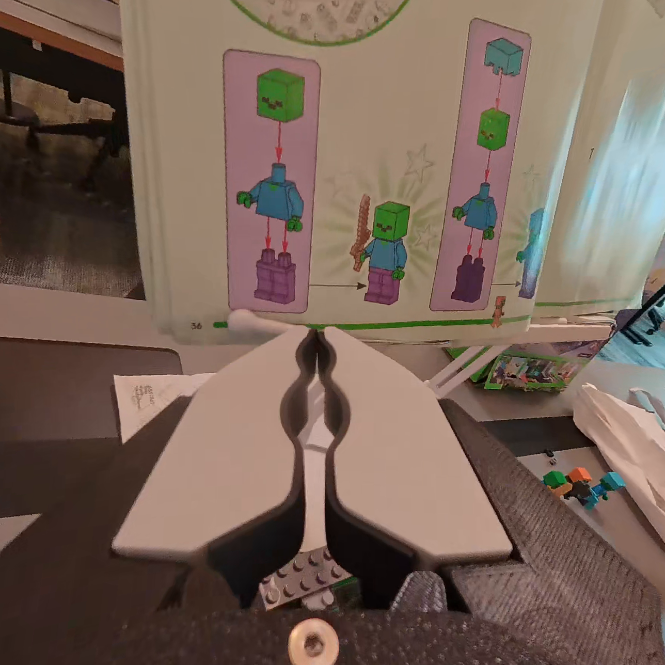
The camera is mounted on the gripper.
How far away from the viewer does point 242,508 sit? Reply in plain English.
6.7 centimeters or so.
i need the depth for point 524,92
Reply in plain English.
Depth: 16.7 centimeters.
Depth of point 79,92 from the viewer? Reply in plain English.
Its depth is about 127.2 centimeters.
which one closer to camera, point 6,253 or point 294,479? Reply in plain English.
Point 294,479 is closest.
